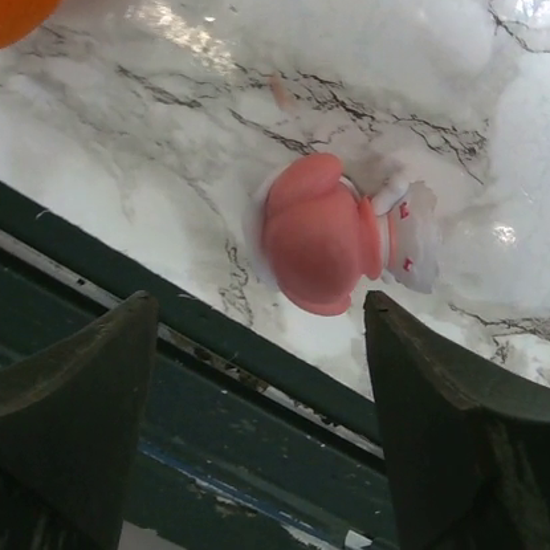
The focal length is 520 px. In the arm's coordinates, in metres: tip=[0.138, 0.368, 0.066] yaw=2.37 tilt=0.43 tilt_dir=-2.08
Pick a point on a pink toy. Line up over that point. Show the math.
Pink toy: pixel (320, 237)
Spot straight below the gripper: (269, 263)
Offset right in the picture ~ 0.016 m
Offset up in the picture ~ 0.011 m
Picture right, in the arm's axes = (cos(yaw), sin(yaw)) = (cos(2.37), sin(2.37)) = (-0.717, 0.697)
Picture up, in the arm's axes = (-sin(yaw), cos(yaw)) = (-0.697, -0.717)
Move = offset right * picture right + offset up * picture up = 0.016 * (-0.717, 0.697) + 0.011 * (-0.697, -0.717) = (-0.019, 0.003) m
Target = tip + move = (0.138, 0.368) + (-0.019, 0.003) = (0.119, 0.371) m
Length of the move = sqrt((-0.019)**2 + 0.003**2) = 0.019 m
Lined up to begin with (within 0.02 m)? 0.019 < 0.02, so yes
